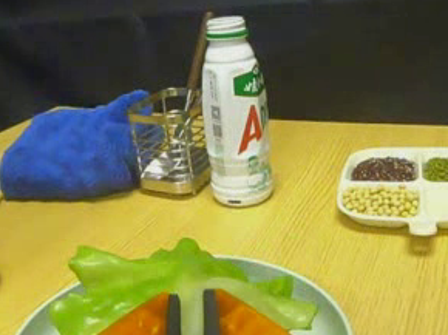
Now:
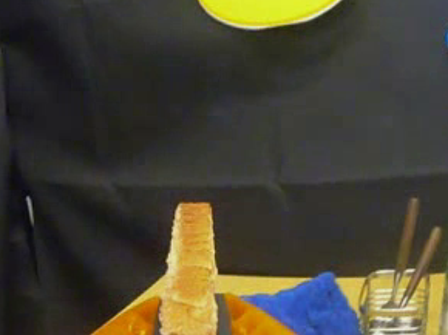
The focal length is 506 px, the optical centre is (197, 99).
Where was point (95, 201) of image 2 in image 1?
[5, 40]
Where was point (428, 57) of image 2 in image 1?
out of view
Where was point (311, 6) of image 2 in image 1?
out of view
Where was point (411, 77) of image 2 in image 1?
out of view
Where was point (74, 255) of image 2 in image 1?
out of view
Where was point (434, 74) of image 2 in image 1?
out of view
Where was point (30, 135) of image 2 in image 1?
out of view
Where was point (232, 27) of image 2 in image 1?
out of view
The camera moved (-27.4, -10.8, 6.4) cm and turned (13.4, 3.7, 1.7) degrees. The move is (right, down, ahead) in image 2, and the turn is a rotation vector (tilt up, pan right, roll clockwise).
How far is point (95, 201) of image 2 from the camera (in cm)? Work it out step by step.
Same point in image 1: (5, 40)
Lens distortion: too large to triangulate
Depth ~ 93.3 cm
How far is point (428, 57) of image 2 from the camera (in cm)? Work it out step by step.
Same point in image 1: out of view, so can't triangulate
Depth ~ 65.1 cm
